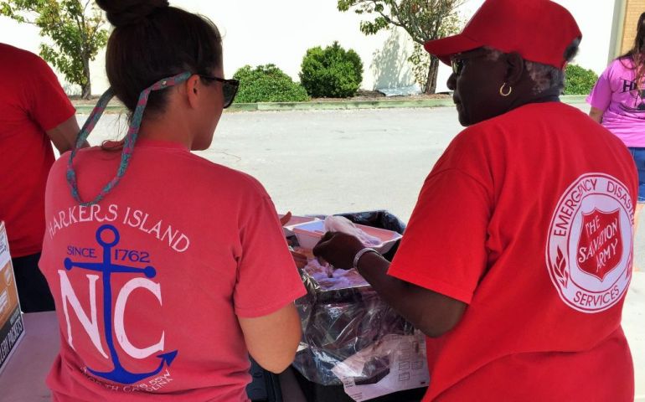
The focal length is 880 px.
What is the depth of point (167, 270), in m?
1.31
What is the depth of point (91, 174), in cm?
135.6
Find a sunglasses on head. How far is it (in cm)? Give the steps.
Position in the image: (225, 88)
Edges: (200, 74), (234, 97)
Size in pixels = sqrt((234 - 200)^2 + (97 - 74)^2) = 41 px
True size ≈ 7.0 cm
Distance from the camera = focal length * true size / size in pixels = 880 * 7.0 / 41 = 150.2 cm
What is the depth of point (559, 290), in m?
1.37
